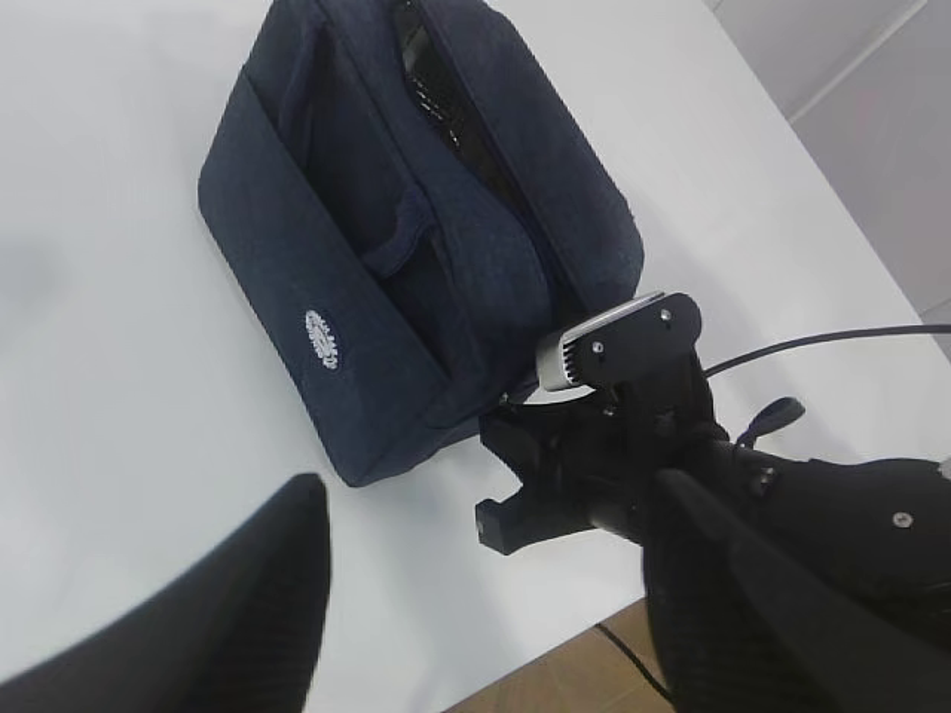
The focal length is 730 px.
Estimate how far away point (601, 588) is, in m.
0.458
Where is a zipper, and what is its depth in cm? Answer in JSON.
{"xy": [440, 95], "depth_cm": 34.9}
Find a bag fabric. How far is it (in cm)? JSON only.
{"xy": [413, 214], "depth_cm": 29.7}
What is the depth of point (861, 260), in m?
0.749
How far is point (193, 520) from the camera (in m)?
0.378
